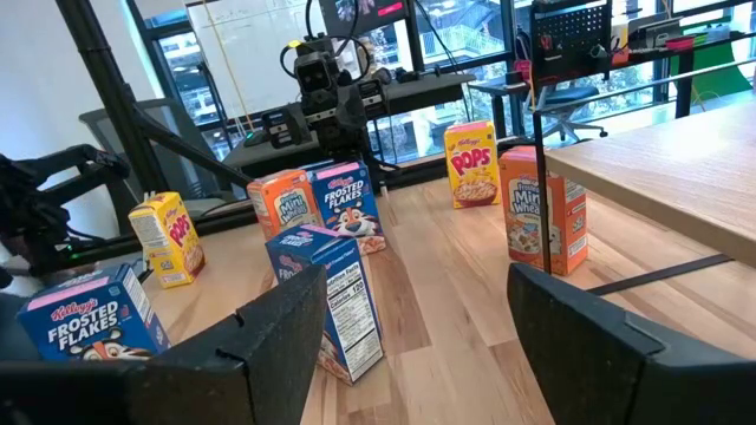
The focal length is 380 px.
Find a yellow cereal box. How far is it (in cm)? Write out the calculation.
Location: (161, 222)
Edges: (150, 199), (189, 282)
Apparent size = sqrt((189 - 150)^2 + (282 - 199)^2) = 92 px
Physical size ≈ 13.1 cm
Depth = focal length * physical size / apparent size = 380 * 13.1 / 92 = 54.1 cm
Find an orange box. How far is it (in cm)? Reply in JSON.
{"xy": [565, 194], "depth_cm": 35.6}
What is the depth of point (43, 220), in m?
0.706
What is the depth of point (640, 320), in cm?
7.0
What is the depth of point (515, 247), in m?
0.432
